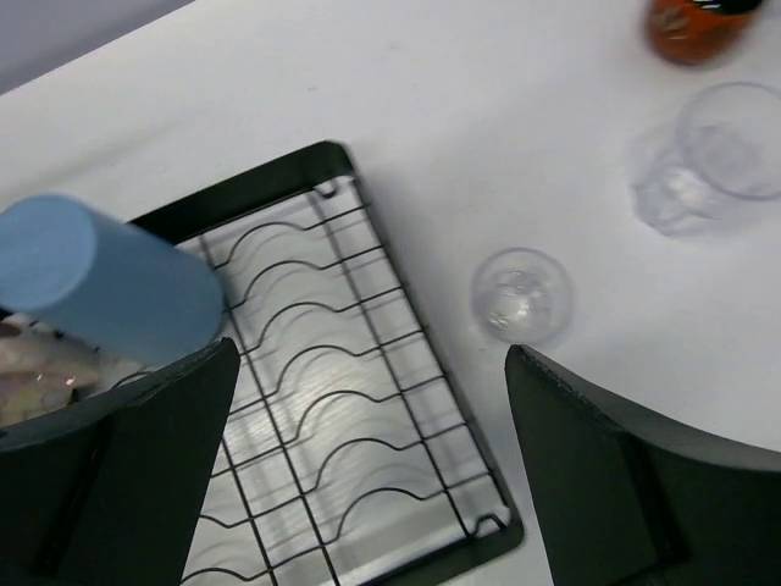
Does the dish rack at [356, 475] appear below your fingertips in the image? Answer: yes
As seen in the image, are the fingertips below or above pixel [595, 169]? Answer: below
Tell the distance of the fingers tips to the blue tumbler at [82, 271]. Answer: 6.4 inches
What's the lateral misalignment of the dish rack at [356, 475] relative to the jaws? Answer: 0.7 inches to the left
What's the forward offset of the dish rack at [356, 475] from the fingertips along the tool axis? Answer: 1.4 inches
